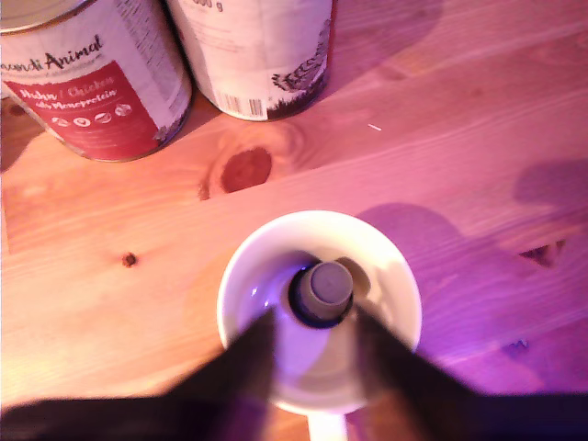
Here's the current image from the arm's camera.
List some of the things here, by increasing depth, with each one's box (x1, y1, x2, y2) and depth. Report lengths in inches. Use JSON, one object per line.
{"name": "white mug", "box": [217, 210, 422, 441], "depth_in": 7.0}
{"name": "pet food can", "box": [0, 0, 192, 161], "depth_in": 8.3}
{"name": "pet food can", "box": [167, 0, 333, 120], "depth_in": 9.0}

